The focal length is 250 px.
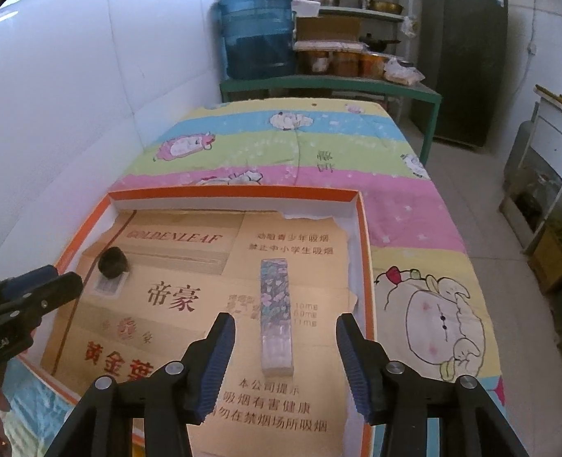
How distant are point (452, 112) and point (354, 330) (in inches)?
80.48

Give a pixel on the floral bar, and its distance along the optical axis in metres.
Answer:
(276,312), 0.154 metres

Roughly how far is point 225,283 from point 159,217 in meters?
0.131

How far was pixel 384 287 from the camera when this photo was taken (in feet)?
0.615

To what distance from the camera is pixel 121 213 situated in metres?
0.282

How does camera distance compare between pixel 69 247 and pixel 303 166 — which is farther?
pixel 303 166

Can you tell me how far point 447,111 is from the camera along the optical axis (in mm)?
1433

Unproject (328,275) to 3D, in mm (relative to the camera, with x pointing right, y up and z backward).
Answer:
(37, -37, -194)

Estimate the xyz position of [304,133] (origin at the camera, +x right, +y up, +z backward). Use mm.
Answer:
(38, 163, -408)

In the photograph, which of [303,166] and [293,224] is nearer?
[293,224]

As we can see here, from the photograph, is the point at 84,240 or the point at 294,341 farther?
the point at 84,240

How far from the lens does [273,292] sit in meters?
0.165

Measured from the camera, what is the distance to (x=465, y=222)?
975 mm

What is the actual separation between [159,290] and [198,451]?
130mm

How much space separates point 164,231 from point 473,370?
0.310 m

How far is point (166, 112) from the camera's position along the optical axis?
51.4 centimetres

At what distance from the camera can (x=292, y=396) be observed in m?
0.131

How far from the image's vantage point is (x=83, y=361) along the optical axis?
14.3 centimetres
